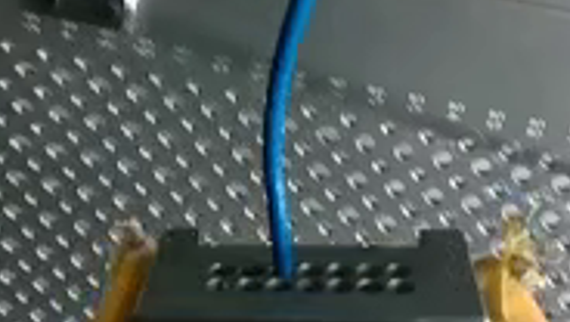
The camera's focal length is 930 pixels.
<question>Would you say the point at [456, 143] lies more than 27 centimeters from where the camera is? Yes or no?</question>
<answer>Yes</answer>
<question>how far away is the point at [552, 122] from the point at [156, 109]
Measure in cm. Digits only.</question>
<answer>19.9</answer>
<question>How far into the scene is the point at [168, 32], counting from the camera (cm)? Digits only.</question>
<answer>47.2</answer>
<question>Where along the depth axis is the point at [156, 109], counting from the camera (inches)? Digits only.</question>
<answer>19.0</answer>
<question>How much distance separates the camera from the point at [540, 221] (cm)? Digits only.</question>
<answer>46.3</answer>
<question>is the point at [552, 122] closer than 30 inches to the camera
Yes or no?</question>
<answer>Yes</answer>
